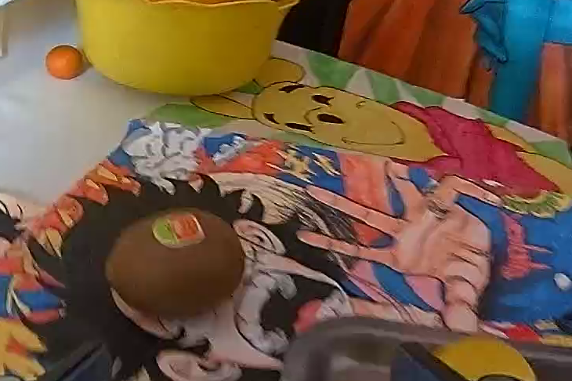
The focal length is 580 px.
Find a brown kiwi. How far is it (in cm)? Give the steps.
Location: (174, 263)
Endpoints: (109, 283), (240, 245)
Apparent span = sqrt((240 - 109)^2 + (283 - 245)^2) = 136 px
Physical span ≈ 6.4 cm
Depth = focal length * physical span / apparent span = 580 * 6.4 / 136 = 27.3 cm
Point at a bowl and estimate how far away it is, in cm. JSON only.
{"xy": [174, 47], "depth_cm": 43.8}
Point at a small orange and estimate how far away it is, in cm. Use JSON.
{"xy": [65, 61], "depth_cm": 49.3}
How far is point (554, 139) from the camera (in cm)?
57.2
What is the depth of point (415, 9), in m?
0.786
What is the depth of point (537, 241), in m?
0.351
